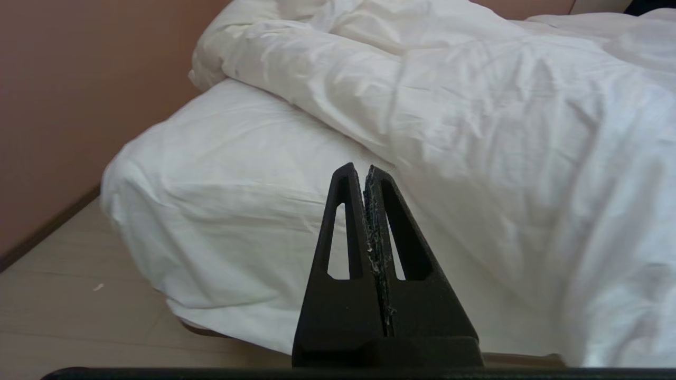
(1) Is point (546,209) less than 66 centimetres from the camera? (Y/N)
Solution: Y.
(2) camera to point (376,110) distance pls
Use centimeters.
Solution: Estimated at 42.7 centimetres.
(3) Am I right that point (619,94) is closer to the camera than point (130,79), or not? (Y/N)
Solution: Y.
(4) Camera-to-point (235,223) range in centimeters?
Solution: It's about 46.8 centimetres away.
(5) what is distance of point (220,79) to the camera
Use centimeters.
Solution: Roughly 88.8 centimetres from the viewpoint.
